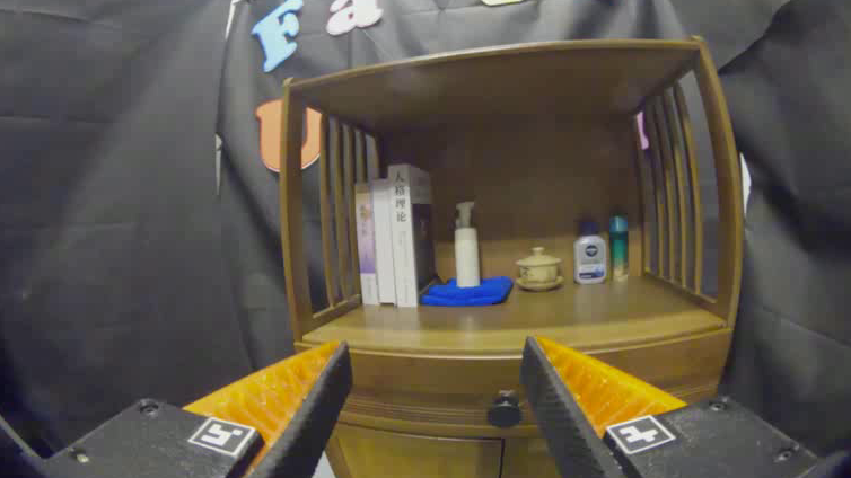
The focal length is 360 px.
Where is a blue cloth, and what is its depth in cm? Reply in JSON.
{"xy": [441, 294], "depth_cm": 59.9}
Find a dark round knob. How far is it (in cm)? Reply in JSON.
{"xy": [506, 413], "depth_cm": 30.0}
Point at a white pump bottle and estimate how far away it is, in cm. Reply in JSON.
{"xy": [466, 236], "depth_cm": 69.7}
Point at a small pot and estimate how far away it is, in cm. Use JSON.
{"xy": [542, 277], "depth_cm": 62.3}
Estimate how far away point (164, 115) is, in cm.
89.8
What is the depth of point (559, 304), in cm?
53.3
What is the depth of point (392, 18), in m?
1.13
